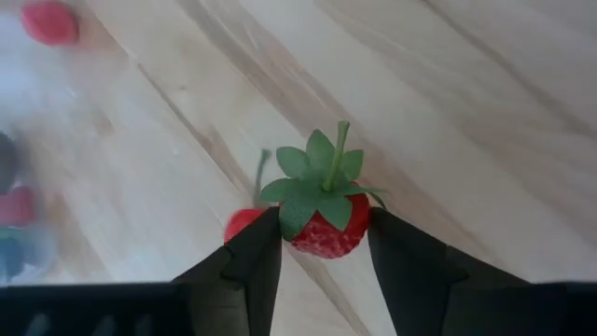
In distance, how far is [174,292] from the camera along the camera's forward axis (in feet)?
0.114

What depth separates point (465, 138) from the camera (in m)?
0.113

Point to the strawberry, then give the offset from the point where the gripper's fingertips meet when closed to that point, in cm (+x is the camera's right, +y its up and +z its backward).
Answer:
(323, 224), offset (-0.3, 0.2, 1.6)

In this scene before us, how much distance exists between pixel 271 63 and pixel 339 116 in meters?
0.044

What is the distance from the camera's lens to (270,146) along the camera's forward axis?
0.152 meters

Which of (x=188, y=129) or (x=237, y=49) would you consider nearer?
(x=237, y=49)

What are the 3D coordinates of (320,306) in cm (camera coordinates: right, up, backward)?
(1.0, -6.7, -14.9)

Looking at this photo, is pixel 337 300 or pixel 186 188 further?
pixel 186 188

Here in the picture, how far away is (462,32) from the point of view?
0.361ft

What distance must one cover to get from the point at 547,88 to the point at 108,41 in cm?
24.3

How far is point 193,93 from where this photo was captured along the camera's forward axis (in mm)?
172

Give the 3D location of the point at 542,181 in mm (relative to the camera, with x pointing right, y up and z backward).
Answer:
(84, -4, -104)

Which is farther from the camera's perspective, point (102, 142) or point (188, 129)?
point (102, 142)

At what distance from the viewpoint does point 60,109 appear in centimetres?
23.7

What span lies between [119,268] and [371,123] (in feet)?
0.697

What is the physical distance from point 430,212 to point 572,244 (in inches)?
1.78

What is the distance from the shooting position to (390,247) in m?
0.085

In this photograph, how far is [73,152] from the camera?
235 millimetres
